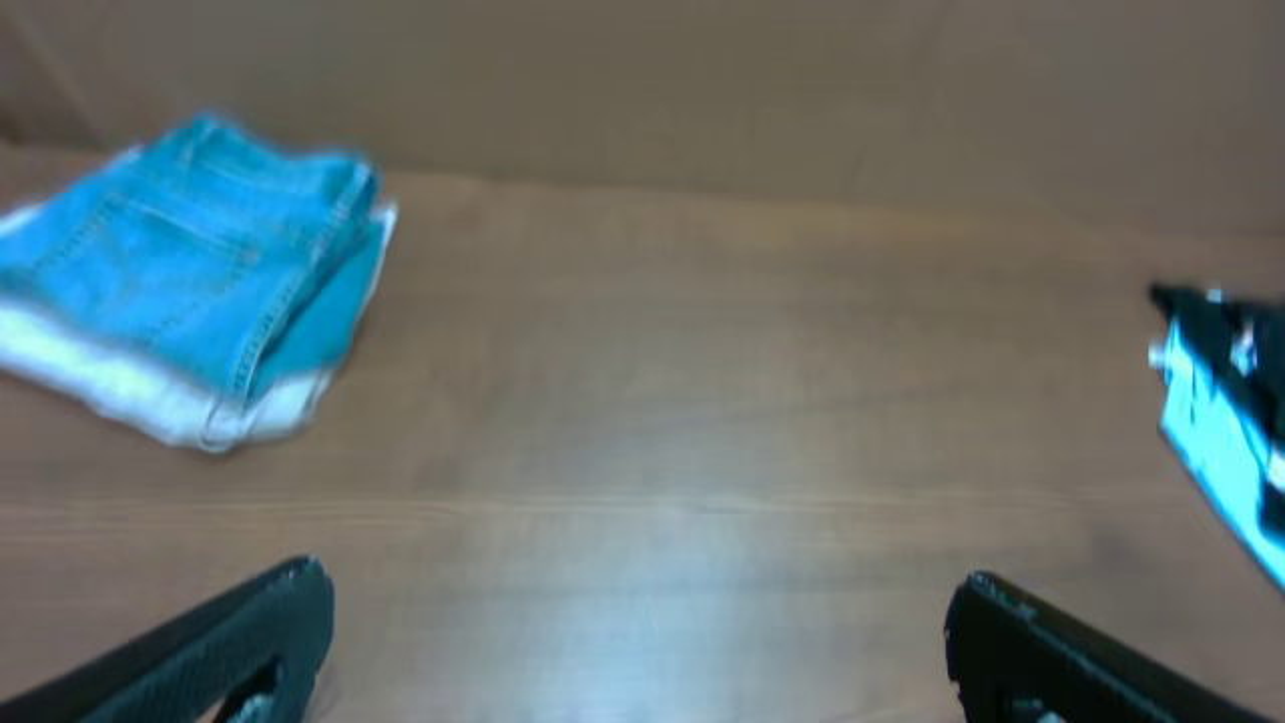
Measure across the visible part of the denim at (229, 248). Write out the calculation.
Real size ≈ 24.4 cm
Opposite edges: (82, 179), (360, 310)
Apparent size = √((360 − 82)² + (310 − 179)²) = 307 px
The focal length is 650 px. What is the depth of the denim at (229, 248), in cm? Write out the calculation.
Distance = focal length × real size ÷ apparent size = 650 × 24.4 ÷ 307 = 51.7 cm
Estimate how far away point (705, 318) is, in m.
0.659
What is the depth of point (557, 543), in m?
0.514
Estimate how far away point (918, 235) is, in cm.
77.7
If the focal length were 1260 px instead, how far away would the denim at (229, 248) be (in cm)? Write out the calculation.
Distance = focal length × real size ÷ apparent size = 1260 × 24.4 ÷ 307 = 100.1 cm
